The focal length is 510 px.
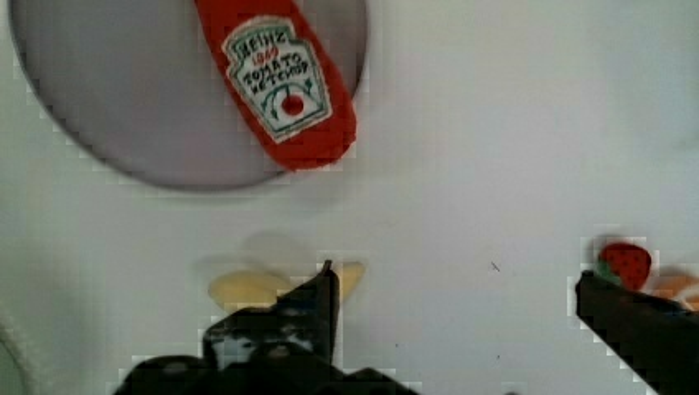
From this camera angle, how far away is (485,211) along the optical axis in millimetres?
369

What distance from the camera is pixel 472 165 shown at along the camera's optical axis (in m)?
0.38

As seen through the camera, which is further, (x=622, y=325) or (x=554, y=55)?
(x=554, y=55)

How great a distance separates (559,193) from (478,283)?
9.0 cm

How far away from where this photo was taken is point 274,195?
14.47 inches

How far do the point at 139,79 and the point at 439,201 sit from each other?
0.23 m

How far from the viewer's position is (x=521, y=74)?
0.39 meters

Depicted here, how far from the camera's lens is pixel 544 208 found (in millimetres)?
370

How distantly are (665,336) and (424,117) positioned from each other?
0.895 feet

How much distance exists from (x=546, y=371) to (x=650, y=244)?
0.12 meters

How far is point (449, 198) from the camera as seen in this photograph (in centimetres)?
37.2

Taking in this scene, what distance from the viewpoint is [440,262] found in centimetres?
36.3

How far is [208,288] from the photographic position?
36.3cm

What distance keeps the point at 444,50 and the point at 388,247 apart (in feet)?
0.51

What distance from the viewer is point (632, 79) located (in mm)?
384

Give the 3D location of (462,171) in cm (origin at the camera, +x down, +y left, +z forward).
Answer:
(-1.5, -7.8, 37.6)

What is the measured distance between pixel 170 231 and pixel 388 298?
16.4 cm

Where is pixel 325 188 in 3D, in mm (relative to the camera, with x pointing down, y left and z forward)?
(-3, 23, 370)

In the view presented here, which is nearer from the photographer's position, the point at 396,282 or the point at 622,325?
the point at 622,325

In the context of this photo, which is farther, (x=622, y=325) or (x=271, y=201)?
(x=271, y=201)

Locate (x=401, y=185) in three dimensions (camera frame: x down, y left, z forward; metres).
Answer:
(-0.005, -0.033, 0.374)
